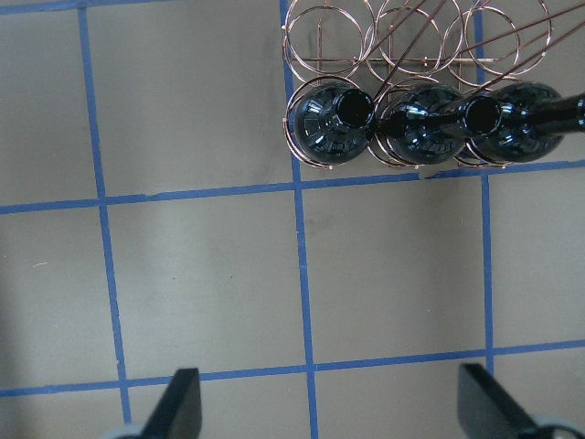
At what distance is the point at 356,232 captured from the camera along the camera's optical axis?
0.536 m

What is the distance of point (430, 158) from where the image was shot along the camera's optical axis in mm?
375

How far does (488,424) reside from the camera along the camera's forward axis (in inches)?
4.80

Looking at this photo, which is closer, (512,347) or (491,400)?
(491,400)

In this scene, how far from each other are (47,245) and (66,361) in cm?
15.3

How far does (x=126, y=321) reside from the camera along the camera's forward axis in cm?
54.1

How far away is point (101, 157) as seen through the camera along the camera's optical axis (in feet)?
1.705

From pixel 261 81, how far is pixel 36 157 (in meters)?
0.293

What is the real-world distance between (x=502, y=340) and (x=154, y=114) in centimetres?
53.0

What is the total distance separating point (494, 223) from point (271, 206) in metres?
0.286

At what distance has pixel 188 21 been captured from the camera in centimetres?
50.6

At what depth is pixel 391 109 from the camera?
0.390 m

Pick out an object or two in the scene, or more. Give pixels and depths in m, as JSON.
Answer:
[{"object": "basket", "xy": [320, 37], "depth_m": 0.511}, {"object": "bottle mouths", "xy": [352, 109], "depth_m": 0.328}]

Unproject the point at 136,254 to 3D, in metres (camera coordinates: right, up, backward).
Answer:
(-0.203, -0.048, -0.532)

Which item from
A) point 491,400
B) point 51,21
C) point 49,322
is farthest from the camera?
point 49,322

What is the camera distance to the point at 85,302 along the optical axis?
53.7cm

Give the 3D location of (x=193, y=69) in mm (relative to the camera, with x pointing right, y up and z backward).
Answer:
(-127, 179, -512)
